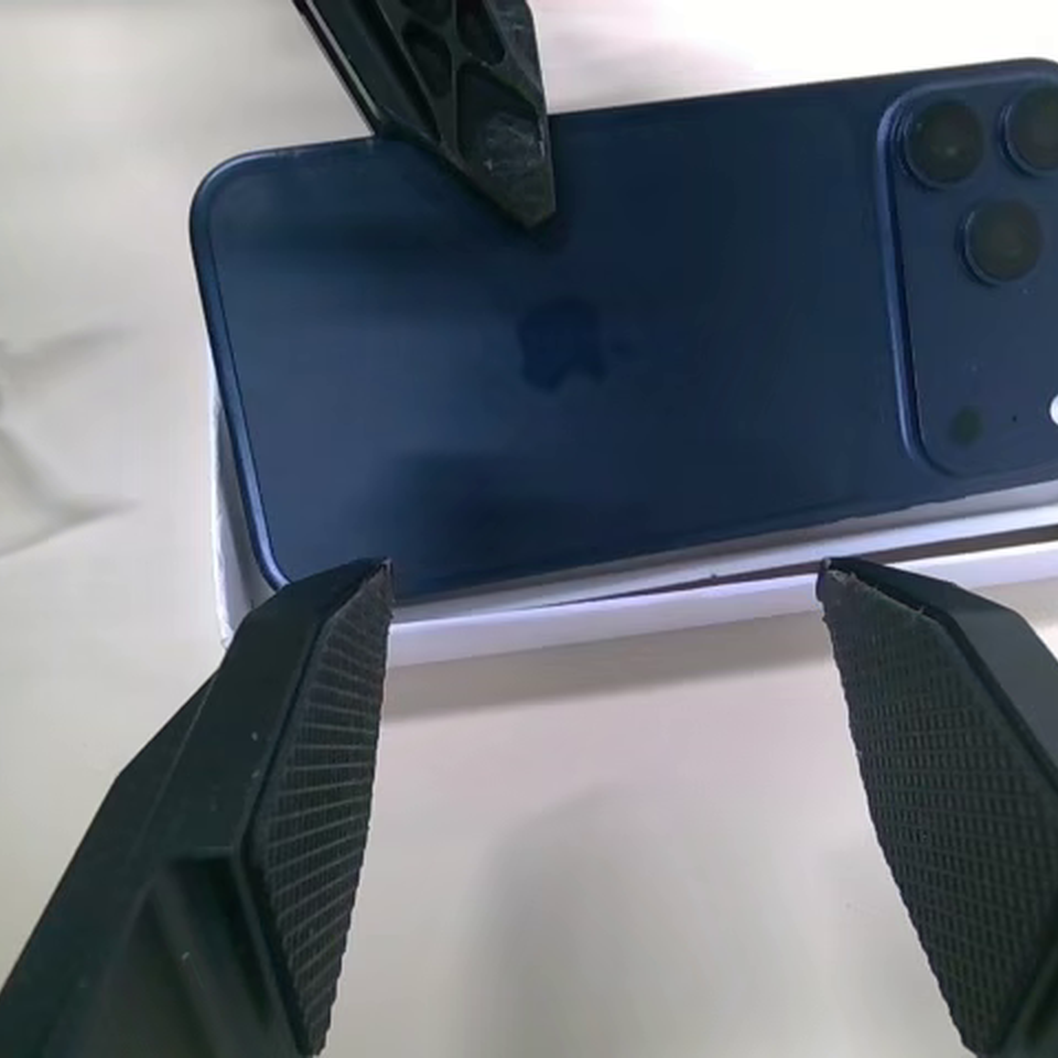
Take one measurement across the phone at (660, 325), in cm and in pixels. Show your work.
Physical size ~ 7.1 cm
Opposite edges: (633, 106), (688, 548)
Size in pixels = sqrt((688 - 633)**2 + (548 - 106)**2) = 445 px
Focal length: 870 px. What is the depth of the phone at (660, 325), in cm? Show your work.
Depth = focal length * physical size / size in pixels = 870 * 7.1 / 445 = 13.9 cm
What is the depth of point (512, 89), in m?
0.129
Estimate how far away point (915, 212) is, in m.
0.144
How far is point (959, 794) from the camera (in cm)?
7.0
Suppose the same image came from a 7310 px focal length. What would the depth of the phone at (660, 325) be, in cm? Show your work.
Depth = focal length * physical size / size in pixels = 7310 * 7.1 / 445 = 116.6 cm
